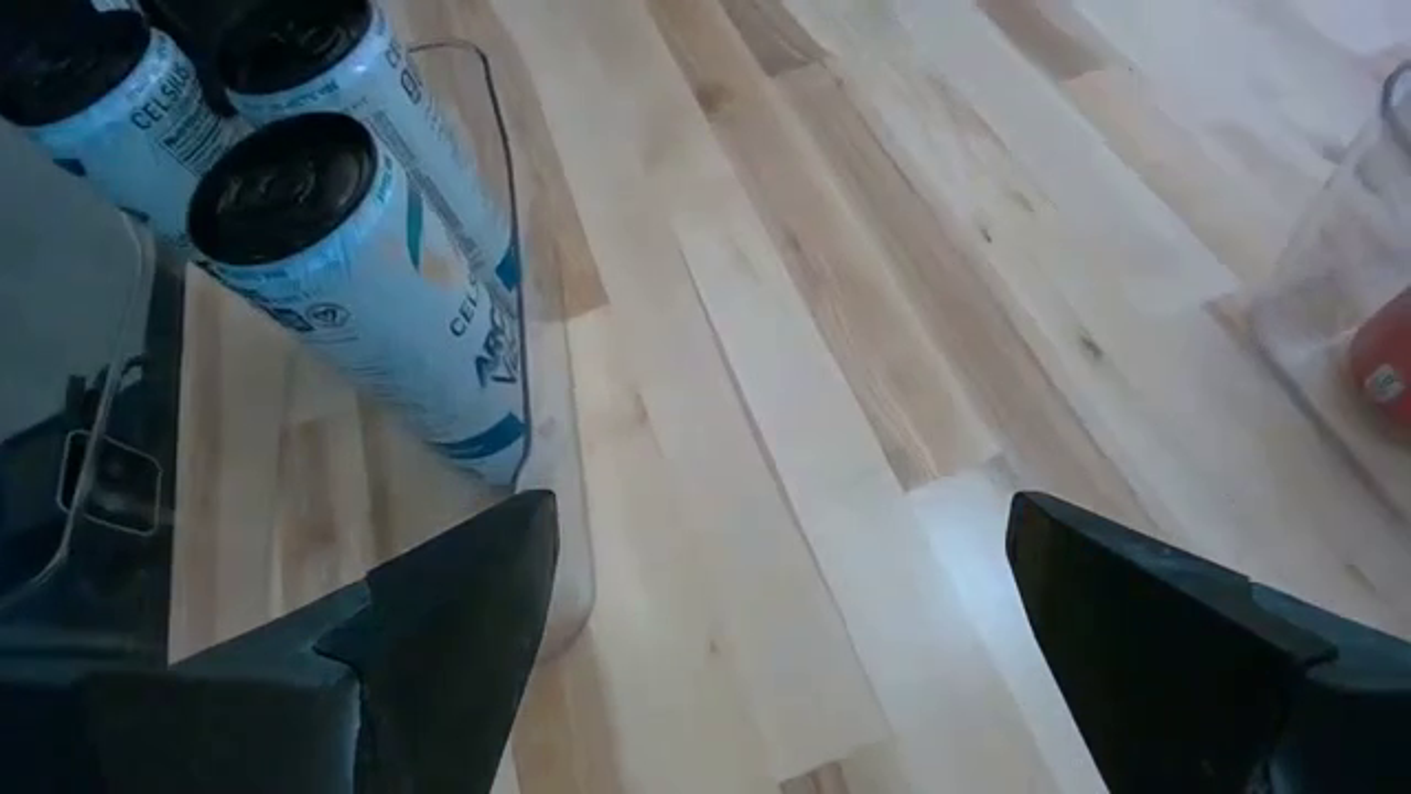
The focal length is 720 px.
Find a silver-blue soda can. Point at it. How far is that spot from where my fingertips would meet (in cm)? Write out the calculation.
Where the fingertips would meet: at (785, 523), depth ≈ 10.9 cm
Silver-blue soda can: at (100, 87), depth ≈ 22.3 cm
Forward = object depth - fingertip depth = 22.3 - 10.9 = 11.4 cm
Right of the fingertips ≈ -20.3 cm
Down from the fingertips ≈ -11.7 cm
Distance = sqrt(forward^2 + right^2 + down^2) = sqrt(11.4^2 + (-20.3)^2 + (-11.7)^2) = 26.1 cm
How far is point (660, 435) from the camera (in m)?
0.32
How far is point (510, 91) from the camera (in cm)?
45.5
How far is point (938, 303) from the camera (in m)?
0.33
